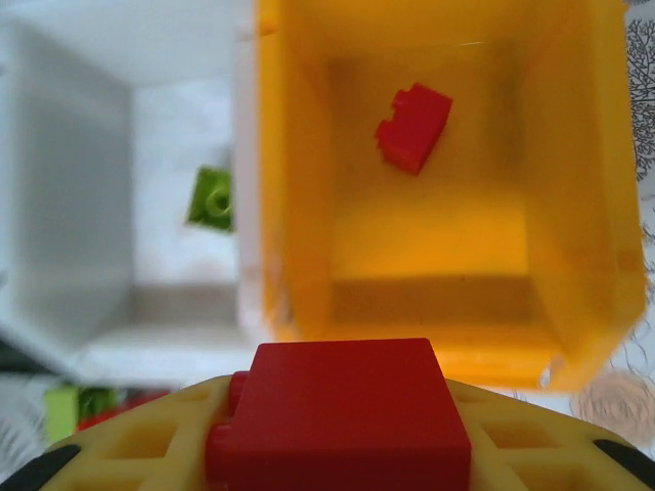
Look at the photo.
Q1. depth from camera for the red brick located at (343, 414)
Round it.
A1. Approx. 0.06 metres.

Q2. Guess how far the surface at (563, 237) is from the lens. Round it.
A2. Approx. 0.15 metres.

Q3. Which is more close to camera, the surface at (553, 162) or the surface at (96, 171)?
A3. The surface at (553, 162).

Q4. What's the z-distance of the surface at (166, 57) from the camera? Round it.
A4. Approx. 0.21 metres.

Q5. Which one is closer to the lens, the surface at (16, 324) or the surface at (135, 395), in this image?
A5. The surface at (16, 324).

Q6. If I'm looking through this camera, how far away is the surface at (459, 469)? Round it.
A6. Approx. 0.05 metres.

